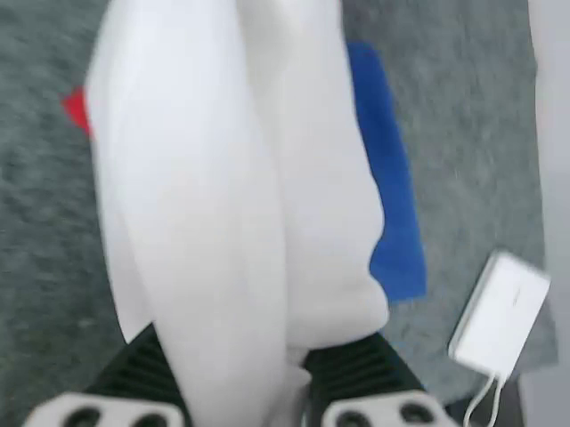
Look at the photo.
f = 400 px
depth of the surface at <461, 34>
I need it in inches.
~13.4in
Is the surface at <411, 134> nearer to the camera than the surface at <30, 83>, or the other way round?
The surface at <30, 83>
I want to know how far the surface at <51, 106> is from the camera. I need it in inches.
~9.8in
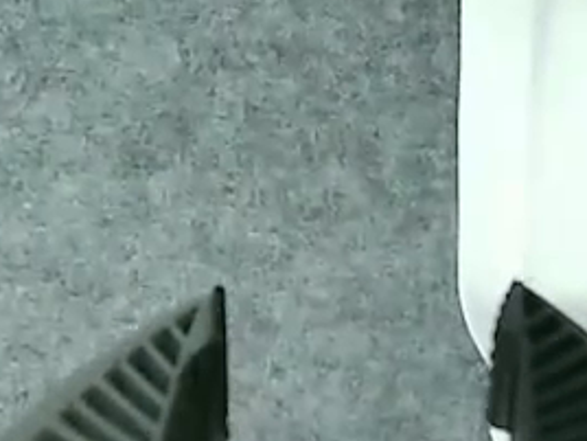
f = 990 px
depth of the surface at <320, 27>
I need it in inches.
~8.4in
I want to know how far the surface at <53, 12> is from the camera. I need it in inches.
~8.5in
